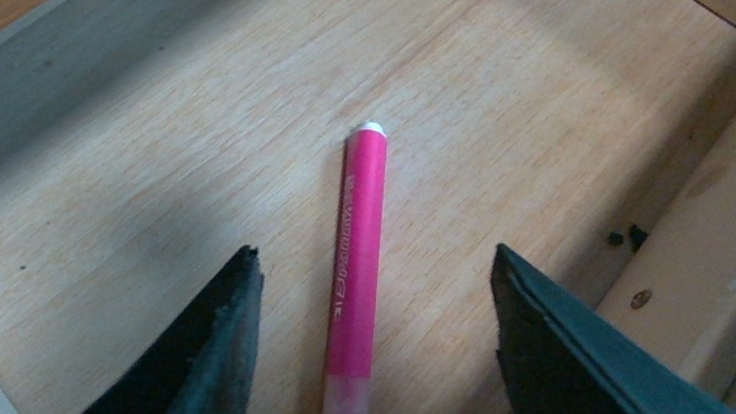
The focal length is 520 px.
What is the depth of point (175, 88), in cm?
23.6
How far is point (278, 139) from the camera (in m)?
0.230
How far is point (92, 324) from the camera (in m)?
0.192
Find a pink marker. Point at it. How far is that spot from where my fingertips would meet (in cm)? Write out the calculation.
Where the fingertips would meet: pixel (363, 275), depth ≈ 10.2 cm
Pink marker: pixel (358, 263), depth ≈ 19.6 cm
Ahead = object depth − fingertip depth = 19.6 − 10.2 = 9.4 cm
Right of the fingertips ≈ 0.6 cm
Down from the fingertips ≈ 1.5 cm
Straight-line distance = √(ahead² + right² + down²) = √(9.4² + 0.6² + 1.5²) = 9.5 cm
